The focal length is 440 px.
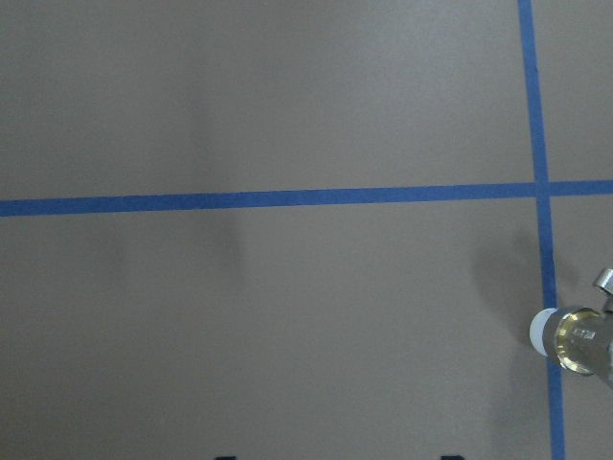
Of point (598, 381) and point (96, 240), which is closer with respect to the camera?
point (96, 240)

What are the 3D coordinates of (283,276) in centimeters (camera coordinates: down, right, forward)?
(2.9, -1.5, 29.2)

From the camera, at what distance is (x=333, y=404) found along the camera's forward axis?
0.958ft

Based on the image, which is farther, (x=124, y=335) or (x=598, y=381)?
(x=598, y=381)

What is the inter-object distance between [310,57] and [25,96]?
0.607 feet

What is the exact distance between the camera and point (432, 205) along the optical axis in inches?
11.83

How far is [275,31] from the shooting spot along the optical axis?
0.295 metres

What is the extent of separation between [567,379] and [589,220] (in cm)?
11.0

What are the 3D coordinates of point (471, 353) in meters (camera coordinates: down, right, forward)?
(0.082, 0.111, 0.300)

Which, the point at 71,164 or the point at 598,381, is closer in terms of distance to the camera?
the point at 71,164

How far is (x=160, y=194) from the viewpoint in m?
0.287

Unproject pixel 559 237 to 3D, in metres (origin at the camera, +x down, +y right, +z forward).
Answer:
(0.004, 0.175, 0.307)

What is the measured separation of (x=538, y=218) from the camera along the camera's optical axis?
30.6 cm

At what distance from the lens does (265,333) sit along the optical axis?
0.290m

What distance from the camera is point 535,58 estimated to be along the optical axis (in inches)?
12.17

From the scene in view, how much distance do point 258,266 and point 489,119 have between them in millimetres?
187

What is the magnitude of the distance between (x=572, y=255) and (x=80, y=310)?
0.330 meters

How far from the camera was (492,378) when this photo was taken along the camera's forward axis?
0.987ft

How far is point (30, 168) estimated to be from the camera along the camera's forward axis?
11.07 inches

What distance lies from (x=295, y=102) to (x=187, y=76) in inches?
2.85

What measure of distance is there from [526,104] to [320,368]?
0.750ft
